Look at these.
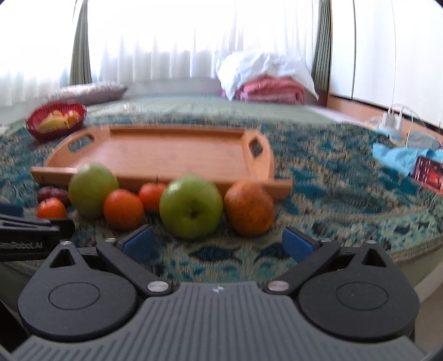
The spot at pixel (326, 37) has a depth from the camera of 1.3 m.
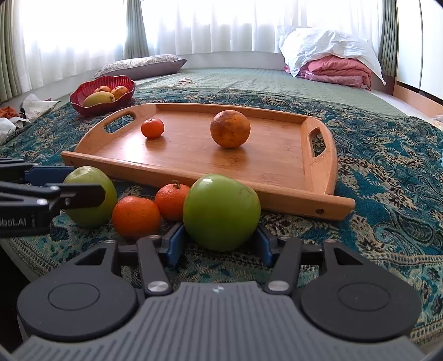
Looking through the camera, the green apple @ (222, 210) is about 0.1 m away.
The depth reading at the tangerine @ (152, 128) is 0.3 m.
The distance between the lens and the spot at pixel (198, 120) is 0.4 m.
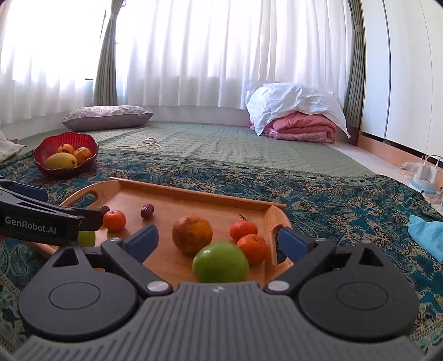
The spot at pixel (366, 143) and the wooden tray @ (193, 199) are 1.5 m apart.
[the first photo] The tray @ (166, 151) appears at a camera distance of 0.4 m.
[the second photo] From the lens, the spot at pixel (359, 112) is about 0.5 m away.
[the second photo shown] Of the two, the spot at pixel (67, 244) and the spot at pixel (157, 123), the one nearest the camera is the spot at pixel (67, 244).
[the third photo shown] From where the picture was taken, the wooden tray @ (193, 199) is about 0.4 m away.
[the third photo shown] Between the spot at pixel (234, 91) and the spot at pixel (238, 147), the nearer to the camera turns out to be the spot at pixel (238, 147).
